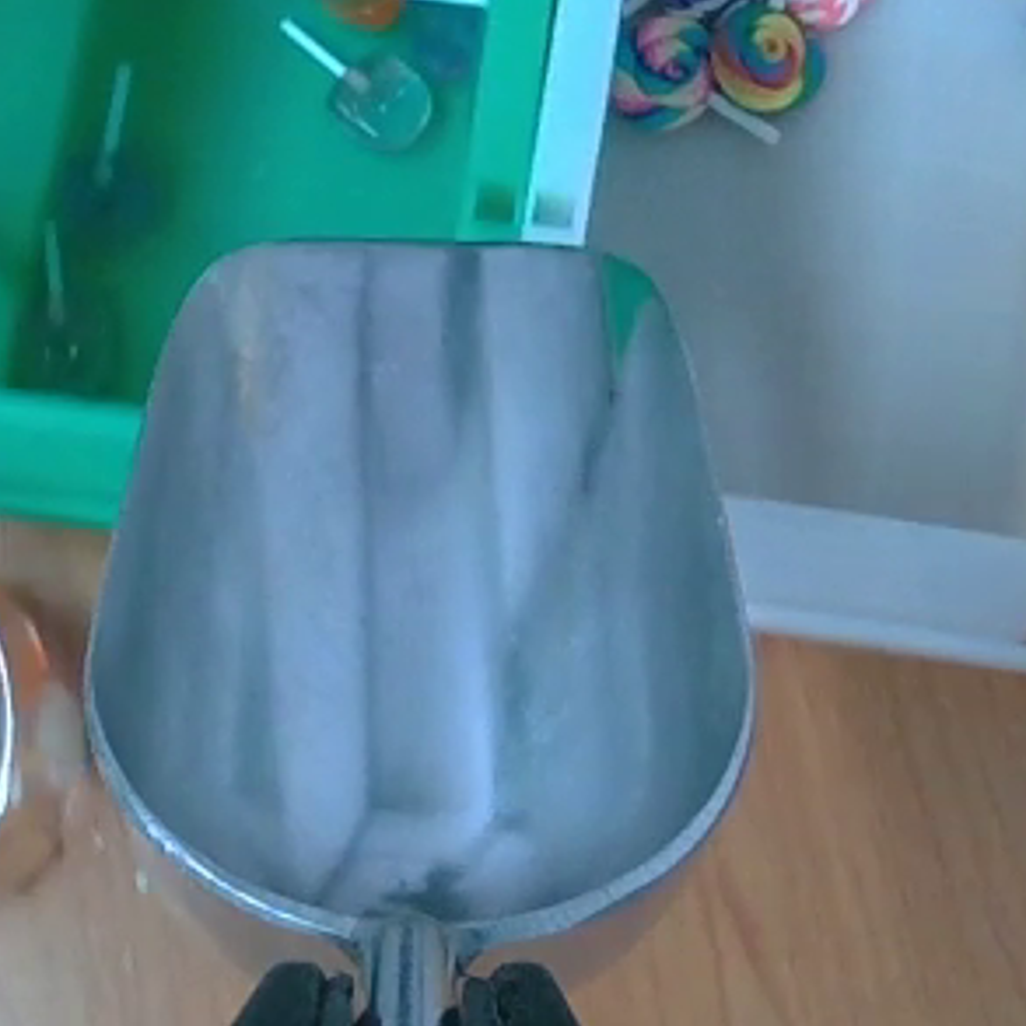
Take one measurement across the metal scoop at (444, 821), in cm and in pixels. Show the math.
Real span ≈ 4.7 cm
Edges: (138, 821), (712, 821)
Span in the image = 712 - 138 = 574 px
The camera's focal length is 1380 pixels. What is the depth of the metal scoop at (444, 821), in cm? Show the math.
Distance from the camera = focal length × real span / span in the image = 1380 × 4.7 / 574 = 11.3 cm
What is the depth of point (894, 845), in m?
0.28
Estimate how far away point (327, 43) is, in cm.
31.3
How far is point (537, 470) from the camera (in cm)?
13.3
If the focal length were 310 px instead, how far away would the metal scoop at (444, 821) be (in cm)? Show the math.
Distance from the camera = focal length × real span / span in the image = 310 × 4.7 / 574 = 2.5 cm
